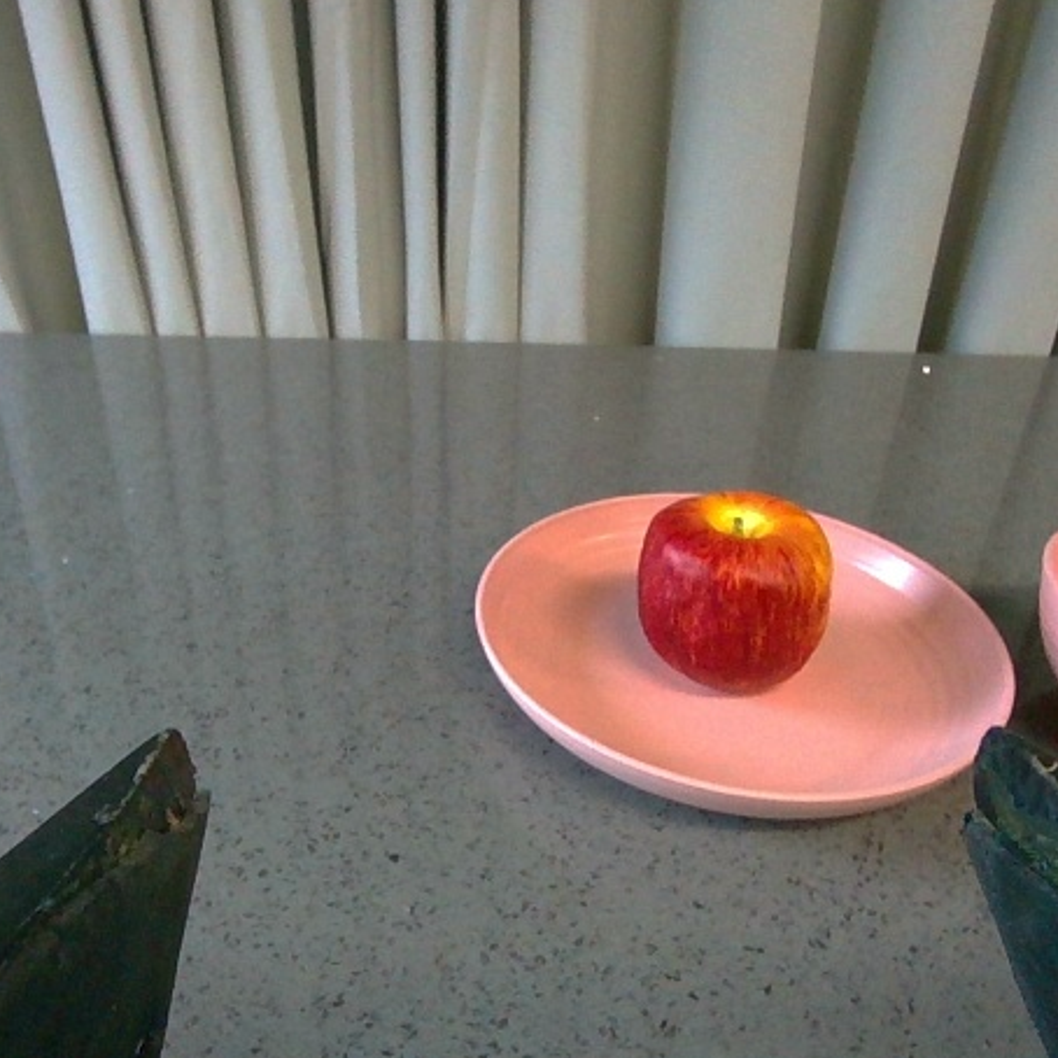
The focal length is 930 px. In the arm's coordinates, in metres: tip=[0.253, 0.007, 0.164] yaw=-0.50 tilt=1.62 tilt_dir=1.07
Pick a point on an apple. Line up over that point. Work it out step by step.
Apple: pixel (735, 562)
Spot straight below the gripper: below the picture
Gap right in the picture ≈ 0.079 m
Gap up in the picture ≈ 0.194 m
Picture right, in the arm's axes = (cos(yaw), sin(yaw)) = (cos(-0.50), sin(-0.50)) = (0.878, -0.479)
Picture up, in the arm's axes = (-sin(yaw), cos(yaw)) = (0.479, 0.878)
Move = gap right * picture right + gap up * picture up = 0.079 * (0.878, -0.479) + 0.194 * (0.479, 0.878) = (0.162, 0.132) m
Goal = tip + move = (0.253, 0.007) + (0.162, 0.132) = (0.415, 0.139) m
Length of the move = sqrt(0.162^2 + 0.132^2) = 0.209 m
Lined up before moving (within 0.02 m)? 0.209 >= 0.02, so no
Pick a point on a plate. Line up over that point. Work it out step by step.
Plate: pixel (886, 714)
Spot straight below the gripper: below the picture
Gap right in the picture ≈ 0.143 m
Gap up in the picture ≈ 0.190 m
Picture right, in the arm's axes = (cos(yaw), sin(yaw)) = (cos(-0.50), sin(-0.50)) = (0.878, -0.479)
Picture up, in the arm's axes = (-sin(yaw), cos(yaw)) = (0.479, 0.878)
Move = gap right * picture right + gap up * picture up = 0.143 * (0.878, -0.479) + 0.190 * (0.479, 0.878) = (0.217, 0.098) m
Goal = tip + move = (0.253, 0.007) + (0.217, 0.098) = (0.470, 0.105) m
Length of the move = sqrt(0.217^2 + 0.098^2) = 0.238 m
Lined up before moving (within 0.02 m)? 0.238 >= 0.02, so no
